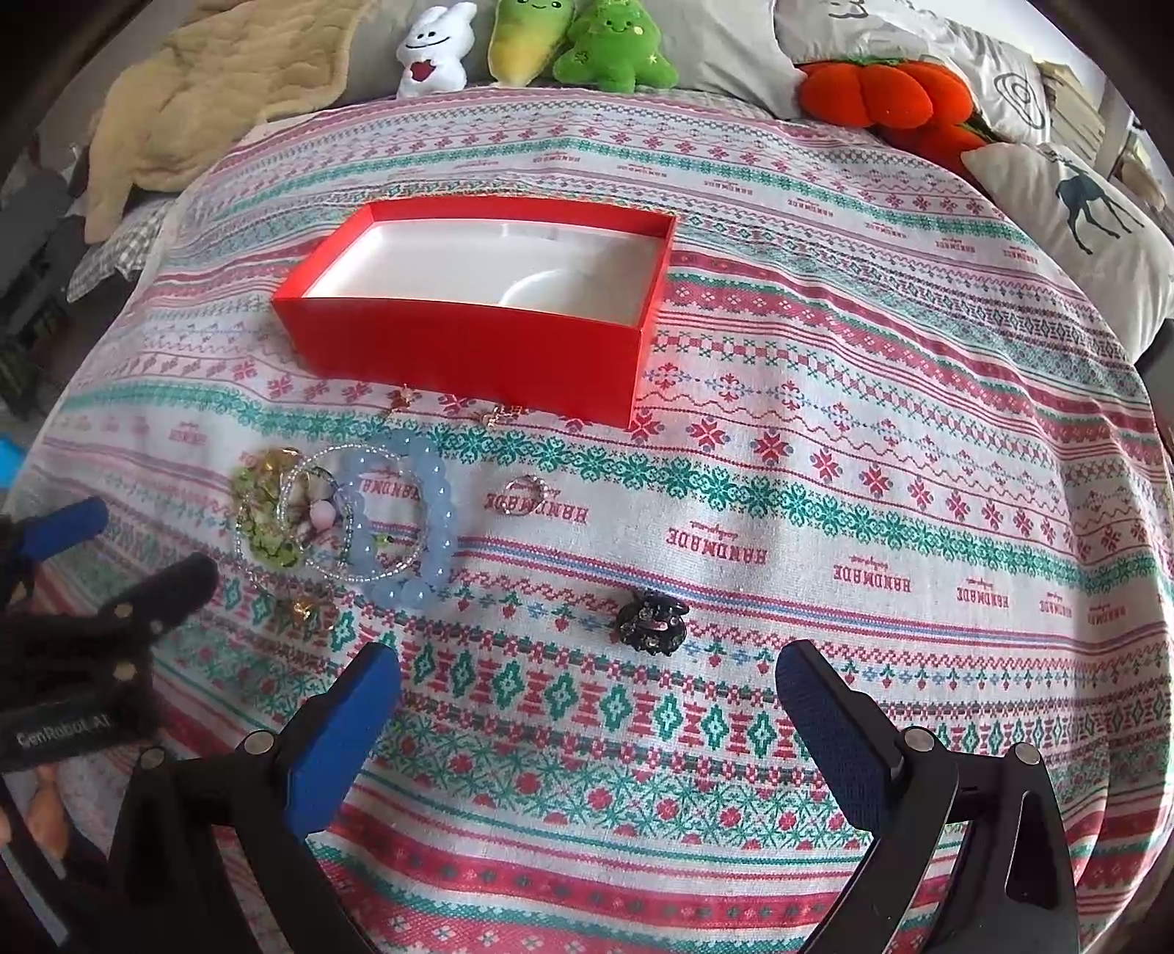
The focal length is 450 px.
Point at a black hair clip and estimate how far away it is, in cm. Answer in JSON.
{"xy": [652, 621], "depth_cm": 14.7}
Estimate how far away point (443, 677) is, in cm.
14.4
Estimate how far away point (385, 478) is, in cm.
17.9
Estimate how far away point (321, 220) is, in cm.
24.6
